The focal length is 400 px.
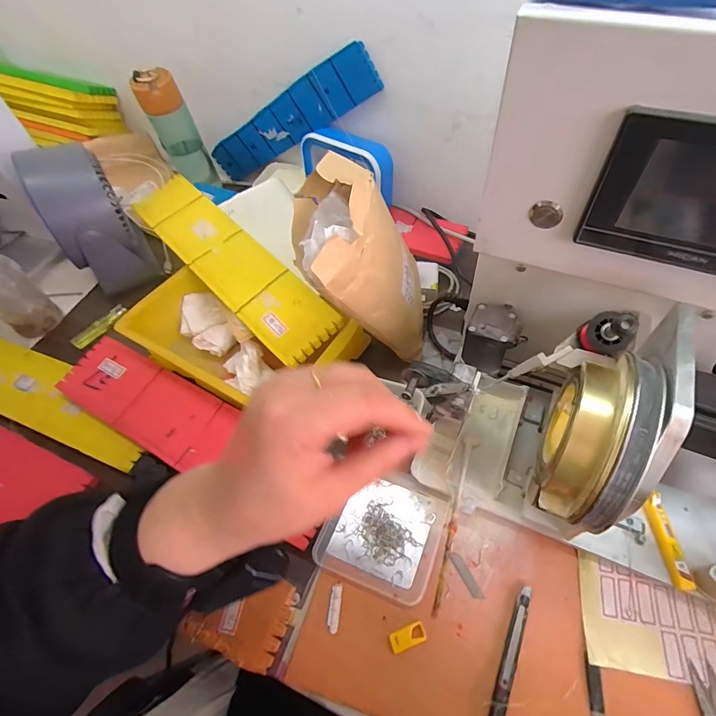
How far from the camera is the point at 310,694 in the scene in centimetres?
31.8

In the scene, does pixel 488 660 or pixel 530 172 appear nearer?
pixel 530 172

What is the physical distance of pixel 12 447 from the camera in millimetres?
471

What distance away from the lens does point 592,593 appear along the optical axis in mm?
333

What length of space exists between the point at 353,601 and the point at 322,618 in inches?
1.14

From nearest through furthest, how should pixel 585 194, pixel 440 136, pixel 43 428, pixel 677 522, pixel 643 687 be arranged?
pixel 585 194
pixel 643 687
pixel 677 522
pixel 43 428
pixel 440 136

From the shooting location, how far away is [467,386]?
300mm

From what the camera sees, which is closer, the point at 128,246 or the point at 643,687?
the point at 643,687

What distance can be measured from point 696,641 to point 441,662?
0.683 ft

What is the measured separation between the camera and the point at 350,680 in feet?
1.050

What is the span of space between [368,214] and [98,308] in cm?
50.7

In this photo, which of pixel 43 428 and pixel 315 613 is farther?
pixel 43 428

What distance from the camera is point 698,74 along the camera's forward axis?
7.16 inches

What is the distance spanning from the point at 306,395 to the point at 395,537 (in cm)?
24.5

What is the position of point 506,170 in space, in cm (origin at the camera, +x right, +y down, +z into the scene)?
(9.9, -12.4, 26.1)

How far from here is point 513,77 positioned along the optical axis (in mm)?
219

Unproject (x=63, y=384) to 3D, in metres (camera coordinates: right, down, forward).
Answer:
(-0.342, 0.031, 0.491)

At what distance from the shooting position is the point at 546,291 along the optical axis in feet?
1.188

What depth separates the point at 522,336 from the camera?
417 mm

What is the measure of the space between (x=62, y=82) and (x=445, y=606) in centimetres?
120.7

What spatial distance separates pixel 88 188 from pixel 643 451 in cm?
68.7

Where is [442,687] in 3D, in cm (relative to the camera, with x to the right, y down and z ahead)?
(6.8, 26.4, 31.4)

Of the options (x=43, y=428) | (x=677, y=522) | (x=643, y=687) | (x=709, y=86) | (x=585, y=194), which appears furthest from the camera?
(x=43, y=428)
